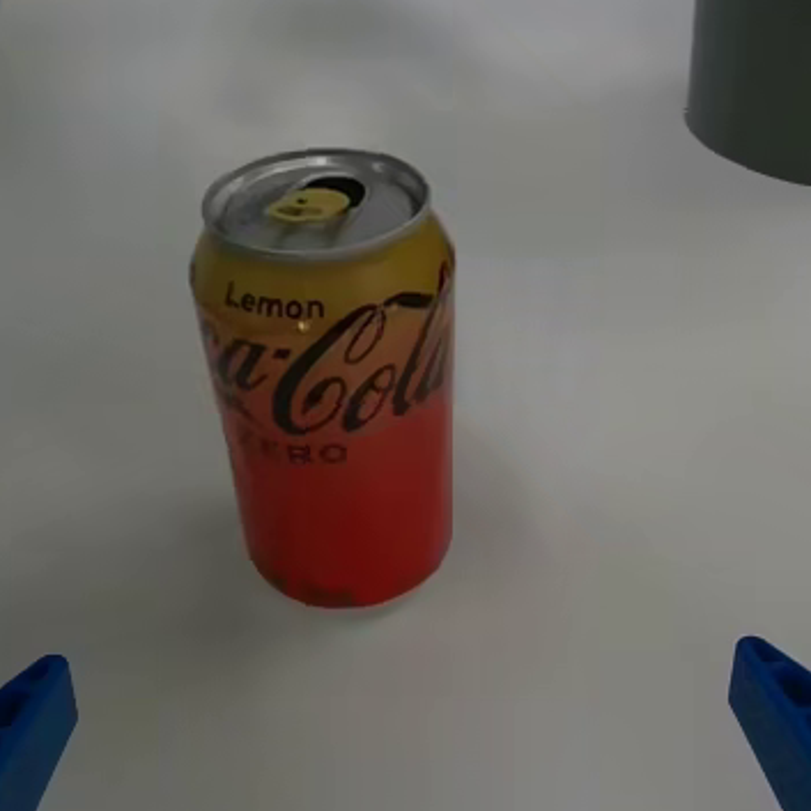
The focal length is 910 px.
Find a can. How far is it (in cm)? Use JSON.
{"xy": [329, 375], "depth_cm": 20.7}
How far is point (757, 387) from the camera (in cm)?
34.9
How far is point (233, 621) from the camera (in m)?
0.264
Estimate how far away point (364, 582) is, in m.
0.258
